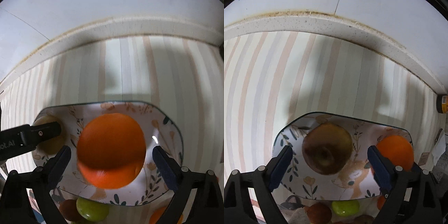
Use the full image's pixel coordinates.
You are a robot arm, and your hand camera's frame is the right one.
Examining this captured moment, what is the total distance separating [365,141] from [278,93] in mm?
165

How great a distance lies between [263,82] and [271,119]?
0.063m

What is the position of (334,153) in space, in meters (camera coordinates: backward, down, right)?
(-0.103, 0.043, -0.002)

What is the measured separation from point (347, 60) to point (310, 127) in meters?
0.127

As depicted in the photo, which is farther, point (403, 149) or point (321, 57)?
point (321, 57)

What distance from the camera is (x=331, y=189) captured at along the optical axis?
0.158 m

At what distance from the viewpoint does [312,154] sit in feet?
0.338

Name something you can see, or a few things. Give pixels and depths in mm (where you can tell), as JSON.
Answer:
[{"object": "orange", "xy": [395, 151], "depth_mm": 123}, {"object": "striped cloth", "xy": [260, 86], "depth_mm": 137}, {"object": "floral plate", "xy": [363, 189], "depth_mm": 171}, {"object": "white ledge", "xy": [311, 19]}]

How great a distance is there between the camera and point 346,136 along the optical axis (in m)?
0.113

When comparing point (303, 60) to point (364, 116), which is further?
point (364, 116)

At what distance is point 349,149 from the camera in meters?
0.108

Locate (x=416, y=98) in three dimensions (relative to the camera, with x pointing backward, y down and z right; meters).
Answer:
(-0.209, -0.037, 0.205)

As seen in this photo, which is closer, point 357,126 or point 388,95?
point 357,126

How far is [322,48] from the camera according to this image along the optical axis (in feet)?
0.511

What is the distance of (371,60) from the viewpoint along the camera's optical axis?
176mm

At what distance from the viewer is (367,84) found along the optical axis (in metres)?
0.176

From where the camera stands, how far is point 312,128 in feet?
0.484

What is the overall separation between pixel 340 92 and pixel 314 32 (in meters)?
0.124
